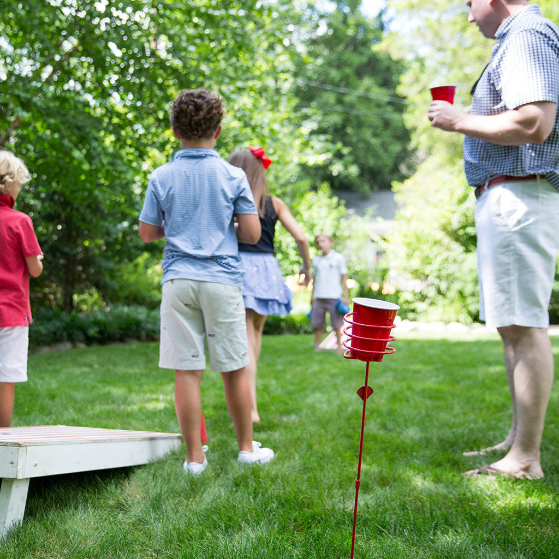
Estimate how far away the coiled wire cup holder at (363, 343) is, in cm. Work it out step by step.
Endpoints: (344, 340), (394, 340)
Real size ~ 13.0 cm
Size in pixels = 394 - 344 = 50 px
Focal length ~ 570 px
Distance from the camera = focal length * real size / size in pixels = 570 * 13.0 / 50 = 148.2 cm
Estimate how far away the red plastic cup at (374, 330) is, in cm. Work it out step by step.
Endpoints: (368, 298), (368, 362)
Real size ~ 16.8 cm
Size in pixels = 362 - 298 = 64 px
Distance from the camera = focal length * real size / size in pixels = 570 * 16.8 / 64 = 149.6 cm
